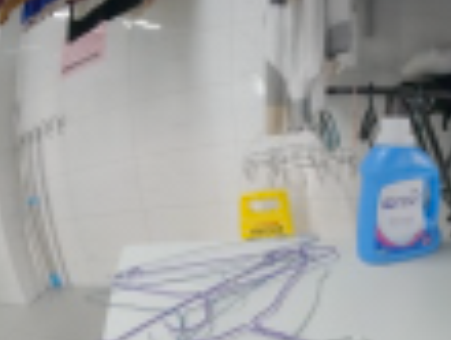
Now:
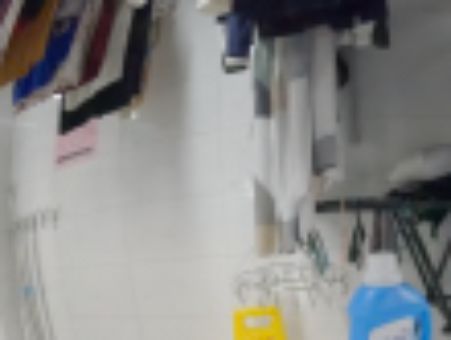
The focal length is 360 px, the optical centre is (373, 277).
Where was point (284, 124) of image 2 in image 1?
[299, 12]
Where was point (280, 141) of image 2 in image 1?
[294, 27]
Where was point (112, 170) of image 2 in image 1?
[120, 70]
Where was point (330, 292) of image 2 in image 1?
[338, 170]
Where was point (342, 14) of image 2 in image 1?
out of view
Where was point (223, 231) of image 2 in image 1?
[231, 119]
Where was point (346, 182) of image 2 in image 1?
[359, 70]
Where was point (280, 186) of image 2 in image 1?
[292, 68]
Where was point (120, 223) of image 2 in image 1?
[127, 119]
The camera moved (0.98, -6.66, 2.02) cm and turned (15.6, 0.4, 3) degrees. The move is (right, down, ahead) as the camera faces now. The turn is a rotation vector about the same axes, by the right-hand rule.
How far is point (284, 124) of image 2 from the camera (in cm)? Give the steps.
Match in image 1: (299, 12)
Lens distortion: too large to triangulate
Depth ~ 94.0 cm
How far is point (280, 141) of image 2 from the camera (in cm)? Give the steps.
Match in image 1: (294, 27)
Lens distortion: too large to triangulate
Depth ~ 94.9 cm
